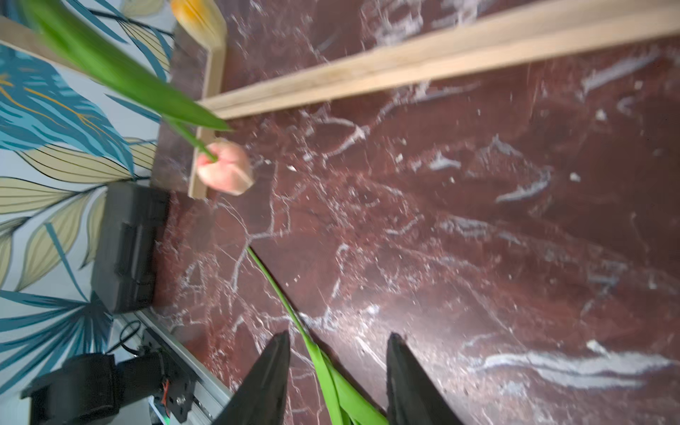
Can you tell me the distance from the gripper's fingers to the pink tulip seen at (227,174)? 5.1 inches.
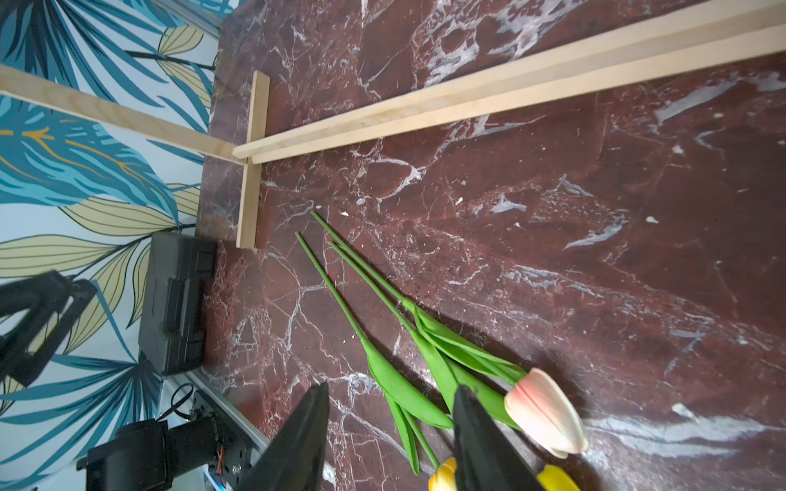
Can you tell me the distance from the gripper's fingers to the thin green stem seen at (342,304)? 8.9 inches.
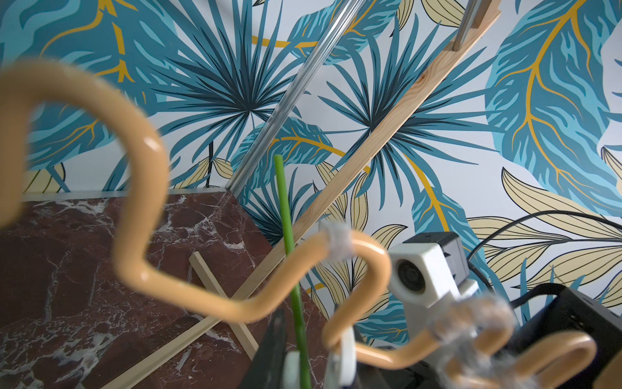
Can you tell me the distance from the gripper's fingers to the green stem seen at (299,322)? 0.2 inches.
